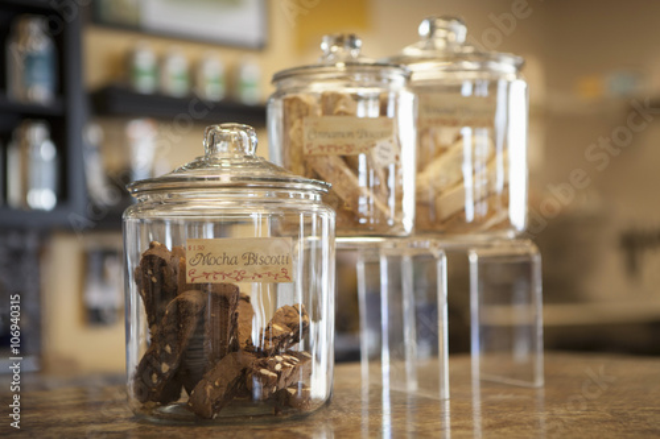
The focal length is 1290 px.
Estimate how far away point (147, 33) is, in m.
3.226
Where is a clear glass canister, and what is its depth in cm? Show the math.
Location: (230, 288)
Edge pixels: (225, 419), (232, 124)
Size in the image = √((232 - 225)² + (419 - 124)²) = 295 px
Real size ≈ 27.6 cm
Distance = focal length · real size / size in the image = 1290 · 27.6 / 295 = 120.7 cm
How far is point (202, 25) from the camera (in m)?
3.356
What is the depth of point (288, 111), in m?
1.386
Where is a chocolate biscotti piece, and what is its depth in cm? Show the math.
Location: (168, 350)
Edge pixels: (145, 401), (193, 290)
Size in the image = √((193 - 145)² + (401 - 290)²) = 121 px
Real size ≈ 11.1 cm
Distance = focal length · real size / size in the image = 1290 · 11.1 / 121 = 118.3 cm
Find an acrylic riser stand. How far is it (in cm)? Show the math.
Location: (424, 311)
Edge pixels: (361, 303), (540, 319)
Size in the image = √((540 - 361)² + (319 - 303)²) = 180 px
Real size ≈ 21.6 cm
Distance = focal length · real size / size in the image = 1290 · 21.6 / 180 = 154.8 cm
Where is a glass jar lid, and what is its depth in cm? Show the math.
Location: (230, 166)
Edge pixels: (127, 187), (325, 182)
Size in the image = √((325 - 127)² + (187 - 182)²) = 198 px
Real size ≈ 18.7 cm
Distance = focal length · real size / size in the image = 1290 · 18.7 / 198 = 121.8 cm
